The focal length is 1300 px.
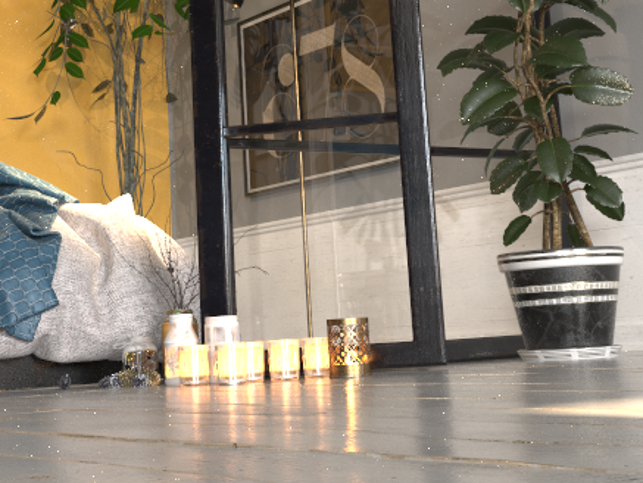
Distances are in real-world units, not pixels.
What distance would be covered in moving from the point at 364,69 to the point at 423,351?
75cm

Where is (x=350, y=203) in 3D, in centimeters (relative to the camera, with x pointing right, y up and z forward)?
(8, 10, 349)

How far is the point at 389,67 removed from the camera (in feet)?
11.4

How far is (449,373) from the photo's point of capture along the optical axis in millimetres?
3159

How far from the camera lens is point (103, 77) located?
6.36 meters

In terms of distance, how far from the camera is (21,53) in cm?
612

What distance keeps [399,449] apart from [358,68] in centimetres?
236

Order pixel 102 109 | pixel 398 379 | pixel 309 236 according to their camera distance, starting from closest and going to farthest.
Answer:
pixel 398 379, pixel 309 236, pixel 102 109

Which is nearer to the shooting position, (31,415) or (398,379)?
(31,415)

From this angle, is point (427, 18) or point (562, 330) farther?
point (427, 18)

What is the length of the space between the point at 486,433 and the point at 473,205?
109 inches

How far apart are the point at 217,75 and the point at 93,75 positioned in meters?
2.91

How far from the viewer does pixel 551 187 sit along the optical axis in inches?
145

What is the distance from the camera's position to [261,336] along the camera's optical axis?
3.51 meters

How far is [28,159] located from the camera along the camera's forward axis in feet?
20.0

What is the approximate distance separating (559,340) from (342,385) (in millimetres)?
990

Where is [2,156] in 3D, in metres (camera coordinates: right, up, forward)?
(-1.48, 0.39, 6.03)

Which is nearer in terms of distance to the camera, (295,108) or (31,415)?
(31,415)

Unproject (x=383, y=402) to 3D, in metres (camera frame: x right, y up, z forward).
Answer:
(0.10, -0.25, 2.09)

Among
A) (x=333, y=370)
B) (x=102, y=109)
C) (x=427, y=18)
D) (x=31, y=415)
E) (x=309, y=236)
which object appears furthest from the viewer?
(x=102, y=109)

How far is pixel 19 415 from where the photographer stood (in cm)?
234

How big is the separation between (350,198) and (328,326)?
1.26ft

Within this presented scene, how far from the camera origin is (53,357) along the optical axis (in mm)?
3698
